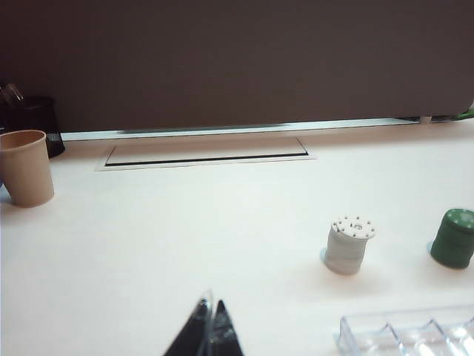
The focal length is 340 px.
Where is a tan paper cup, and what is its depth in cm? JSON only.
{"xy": [25, 174], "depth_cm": 45.7}
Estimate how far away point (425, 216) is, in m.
0.454
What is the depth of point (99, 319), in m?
0.309
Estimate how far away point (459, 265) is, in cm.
36.0
